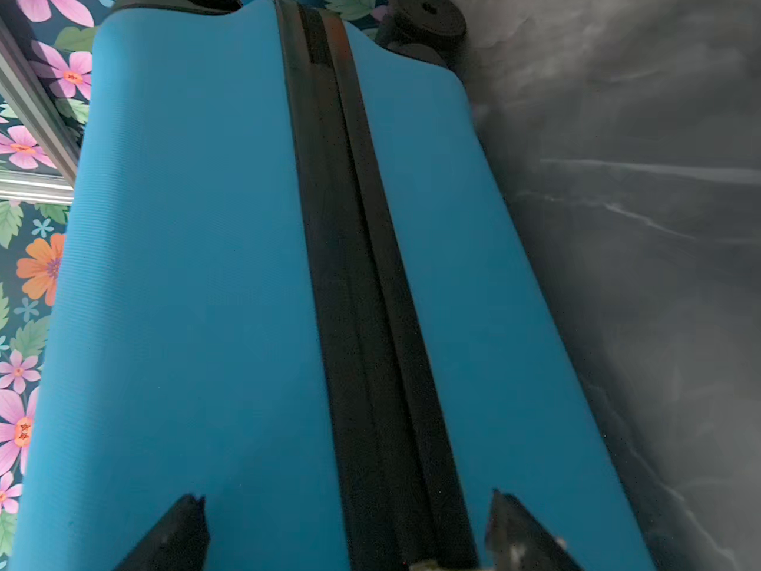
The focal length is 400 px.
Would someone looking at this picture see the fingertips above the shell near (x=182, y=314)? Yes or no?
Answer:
no
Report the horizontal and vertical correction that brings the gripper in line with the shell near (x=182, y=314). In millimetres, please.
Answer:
left: 45 / up: 30
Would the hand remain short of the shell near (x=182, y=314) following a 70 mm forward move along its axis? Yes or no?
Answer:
no
